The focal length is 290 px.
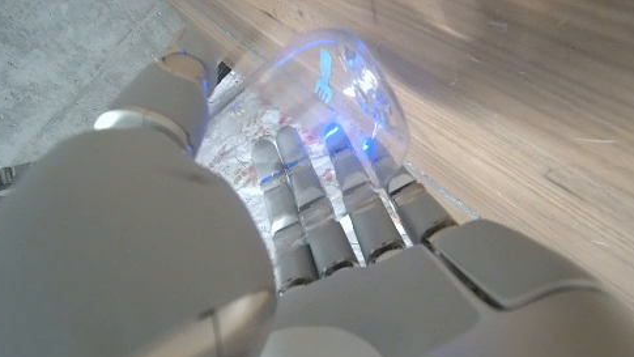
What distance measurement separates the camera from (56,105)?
0.767m

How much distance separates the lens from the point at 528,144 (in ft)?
0.515

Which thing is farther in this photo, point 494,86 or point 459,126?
point 459,126

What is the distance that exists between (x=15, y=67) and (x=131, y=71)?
218mm

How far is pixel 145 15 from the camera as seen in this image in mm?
795

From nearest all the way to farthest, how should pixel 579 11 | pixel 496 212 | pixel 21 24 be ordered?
pixel 579 11
pixel 496 212
pixel 21 24

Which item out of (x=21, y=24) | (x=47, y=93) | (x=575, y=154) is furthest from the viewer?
(x=47, y=93)

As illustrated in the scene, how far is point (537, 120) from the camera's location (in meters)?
0.140

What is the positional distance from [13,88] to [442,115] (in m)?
0.913

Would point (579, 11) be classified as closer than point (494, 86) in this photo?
Yes

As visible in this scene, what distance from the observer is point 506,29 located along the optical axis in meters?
0.119

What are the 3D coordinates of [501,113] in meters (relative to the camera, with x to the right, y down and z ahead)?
(0.101, -0.032, 0.156)

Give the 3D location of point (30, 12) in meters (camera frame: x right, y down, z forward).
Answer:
(-0.585, -0.310, 0.660)

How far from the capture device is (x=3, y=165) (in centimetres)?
75.7

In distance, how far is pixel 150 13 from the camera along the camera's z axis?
80.0 cm

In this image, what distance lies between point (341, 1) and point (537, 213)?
191 millimetres

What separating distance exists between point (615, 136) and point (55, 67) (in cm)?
97.3

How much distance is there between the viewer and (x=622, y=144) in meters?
0.115

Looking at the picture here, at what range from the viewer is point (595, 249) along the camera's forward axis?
17.7 centimetres

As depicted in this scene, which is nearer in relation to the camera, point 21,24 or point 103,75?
point 21,24

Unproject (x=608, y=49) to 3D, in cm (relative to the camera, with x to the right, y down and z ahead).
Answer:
(9.8, -4.0, 9.6)

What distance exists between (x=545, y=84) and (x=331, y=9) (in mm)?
145

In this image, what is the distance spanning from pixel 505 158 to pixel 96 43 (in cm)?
91.1
